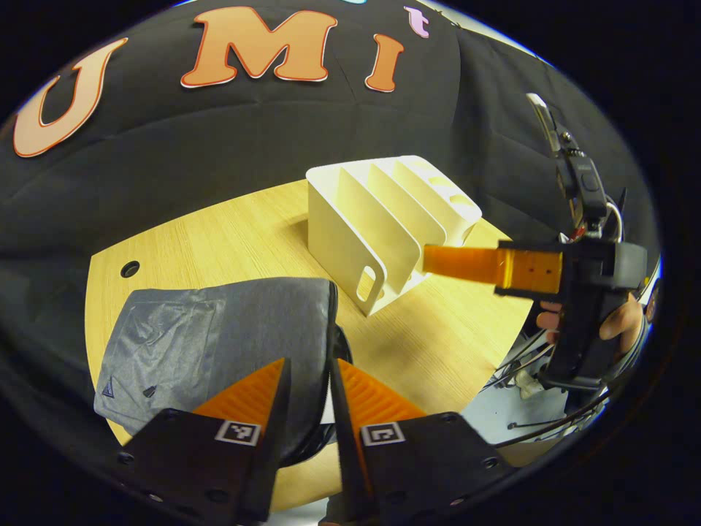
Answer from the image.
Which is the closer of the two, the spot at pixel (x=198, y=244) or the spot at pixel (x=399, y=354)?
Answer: the spot at pixel (x=399, y=354)
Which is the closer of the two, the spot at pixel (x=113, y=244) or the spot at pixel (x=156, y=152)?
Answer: the spot at pixel (x=156, y=152)
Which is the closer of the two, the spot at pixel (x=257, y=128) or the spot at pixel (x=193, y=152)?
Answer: the spot at pixel (x=193, y=152)
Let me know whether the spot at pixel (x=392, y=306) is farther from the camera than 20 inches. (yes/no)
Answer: no
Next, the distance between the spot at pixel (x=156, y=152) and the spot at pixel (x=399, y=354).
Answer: about 26.3 inches
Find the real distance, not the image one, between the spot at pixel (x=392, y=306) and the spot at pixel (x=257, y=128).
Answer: about 21.8 inches
